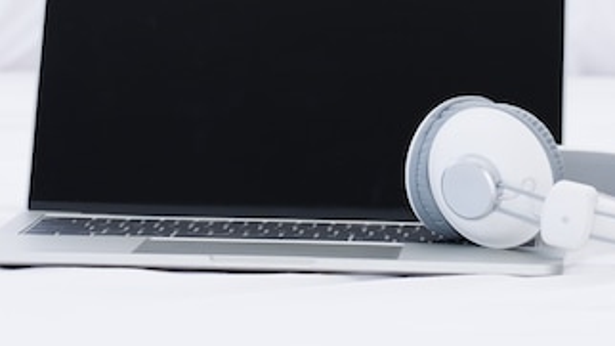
Operator: how far apart the point at (310, 178) and the laptop @ (274, 81)
Reply in plain English.
Robot: It's about 0.06 m.
Operator: how far apart the laptop keyboard @ (235, 228) and the gray ear pad @ (424, 151)
Reply in plain English.
Robot: It's about 0.12 m.
Operator: how far apart the headphone ear cushion @ (493, 153) and the white headphone @ (556, 188)
Reply in plain English.
Robot: It's about 0.04 m.
